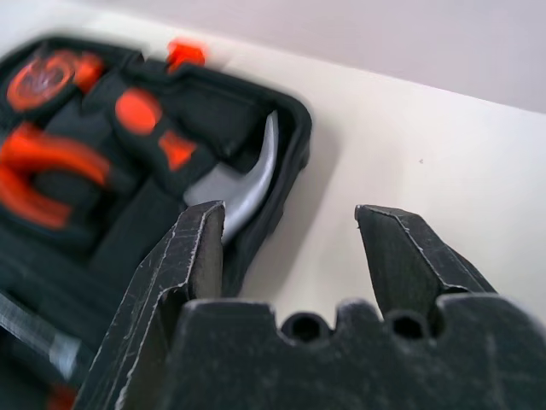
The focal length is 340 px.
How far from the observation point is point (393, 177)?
0.190m

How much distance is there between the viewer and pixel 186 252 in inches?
2.69

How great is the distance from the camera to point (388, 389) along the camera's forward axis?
0.047m

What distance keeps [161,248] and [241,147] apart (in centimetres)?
12.7

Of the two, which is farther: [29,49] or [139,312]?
[29,49]

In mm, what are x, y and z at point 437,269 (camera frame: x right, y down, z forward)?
(33, 13, 65)

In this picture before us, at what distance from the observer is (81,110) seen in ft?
0.696

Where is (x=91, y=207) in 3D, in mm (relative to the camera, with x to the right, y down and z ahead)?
(-99, 2, 187)

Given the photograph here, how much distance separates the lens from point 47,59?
0.787 feet

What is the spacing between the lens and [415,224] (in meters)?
0.077

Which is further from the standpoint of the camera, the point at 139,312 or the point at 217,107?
the point at 217,107

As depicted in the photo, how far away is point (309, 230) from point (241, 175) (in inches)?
1.85

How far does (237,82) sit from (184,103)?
0.116 ft

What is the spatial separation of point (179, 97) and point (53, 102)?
0.276 ft

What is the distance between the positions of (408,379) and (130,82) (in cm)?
22.7

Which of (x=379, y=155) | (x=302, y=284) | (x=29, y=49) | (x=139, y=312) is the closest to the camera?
(x=139, y=312)

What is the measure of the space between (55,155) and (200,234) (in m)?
0.159

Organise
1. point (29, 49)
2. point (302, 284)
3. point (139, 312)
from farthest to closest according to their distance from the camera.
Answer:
point (29, 49), point (302, 284), point (139, 312)

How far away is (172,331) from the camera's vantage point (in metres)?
0.061

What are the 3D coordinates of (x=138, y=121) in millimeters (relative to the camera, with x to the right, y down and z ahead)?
(-76, -48, 196)

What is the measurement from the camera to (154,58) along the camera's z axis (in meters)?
0.226

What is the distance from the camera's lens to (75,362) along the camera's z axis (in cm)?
14.6

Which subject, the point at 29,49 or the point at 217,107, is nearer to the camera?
the point at 217,107
